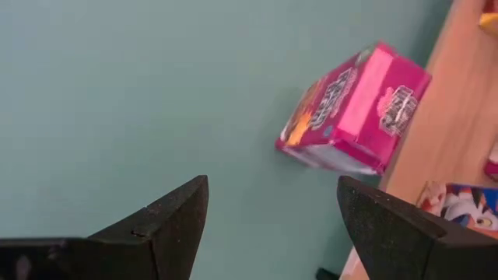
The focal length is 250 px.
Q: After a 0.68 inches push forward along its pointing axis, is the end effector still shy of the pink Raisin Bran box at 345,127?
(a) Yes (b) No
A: a
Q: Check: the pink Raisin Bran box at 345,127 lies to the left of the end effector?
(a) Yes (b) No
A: b
